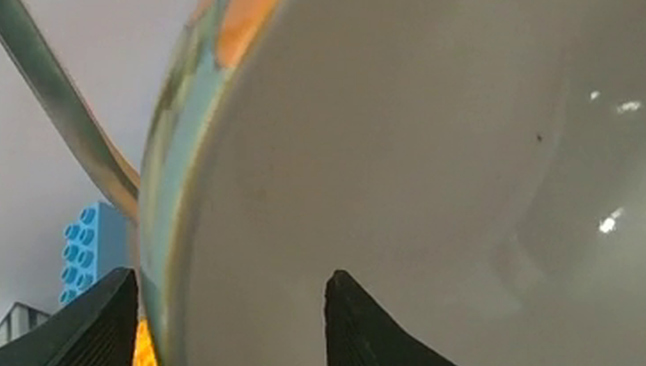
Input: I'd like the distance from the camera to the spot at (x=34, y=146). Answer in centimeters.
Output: approximately 54.8 centimeters
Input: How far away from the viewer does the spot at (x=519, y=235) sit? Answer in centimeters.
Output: approximately 19.4 centimeters
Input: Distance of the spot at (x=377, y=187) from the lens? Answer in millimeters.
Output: approximately 173 millimeters
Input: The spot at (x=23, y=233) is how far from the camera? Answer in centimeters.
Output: approximately 58.6 centimeters
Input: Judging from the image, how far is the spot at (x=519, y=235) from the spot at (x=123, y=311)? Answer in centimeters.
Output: approximately 11.0 centimeters
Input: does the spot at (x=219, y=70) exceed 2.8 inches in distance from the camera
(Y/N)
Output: Y
